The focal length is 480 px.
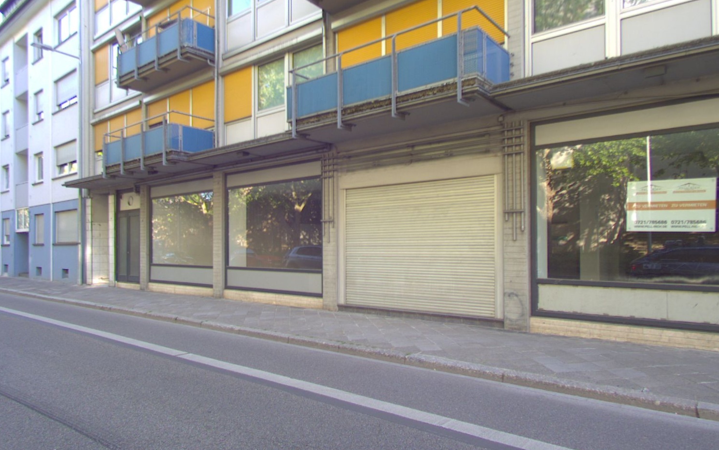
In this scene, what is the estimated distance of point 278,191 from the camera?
13350 millimetres

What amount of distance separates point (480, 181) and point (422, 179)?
3.67 feet

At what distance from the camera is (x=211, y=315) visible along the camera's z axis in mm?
10258

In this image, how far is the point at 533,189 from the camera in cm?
814

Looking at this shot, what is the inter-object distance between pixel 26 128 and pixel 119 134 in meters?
9.58

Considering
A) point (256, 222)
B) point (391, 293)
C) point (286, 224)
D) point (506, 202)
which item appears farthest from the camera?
point (286, 224)

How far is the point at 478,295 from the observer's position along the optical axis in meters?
8.67

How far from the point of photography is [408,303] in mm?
9424

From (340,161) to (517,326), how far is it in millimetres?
4806

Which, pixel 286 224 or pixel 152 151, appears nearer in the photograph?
pixel 152 151

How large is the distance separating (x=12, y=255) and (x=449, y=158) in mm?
24009

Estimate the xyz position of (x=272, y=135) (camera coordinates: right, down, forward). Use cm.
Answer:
(-219, -215, 1190)

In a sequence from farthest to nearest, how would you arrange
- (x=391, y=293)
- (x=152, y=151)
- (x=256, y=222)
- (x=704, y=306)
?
(x=256, y=222)
(x=152, y=151)
(x=391, y=293)
(x=704, y=306)

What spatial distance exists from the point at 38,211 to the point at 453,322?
20.6 metres

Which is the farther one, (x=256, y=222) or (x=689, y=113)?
(x=256, y=222)

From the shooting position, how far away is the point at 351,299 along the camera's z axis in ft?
33.6

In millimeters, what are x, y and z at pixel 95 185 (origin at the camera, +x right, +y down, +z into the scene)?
(-9242, -1361, 16159)

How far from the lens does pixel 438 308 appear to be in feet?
29.9

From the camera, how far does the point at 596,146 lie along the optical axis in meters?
8.05

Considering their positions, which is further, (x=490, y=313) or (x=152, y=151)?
(x=152, y=151)

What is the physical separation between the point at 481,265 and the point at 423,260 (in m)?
1.12

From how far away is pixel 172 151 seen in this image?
1195 cm

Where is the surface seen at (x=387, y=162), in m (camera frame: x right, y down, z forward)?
(0.53, -1.20, 9.63)
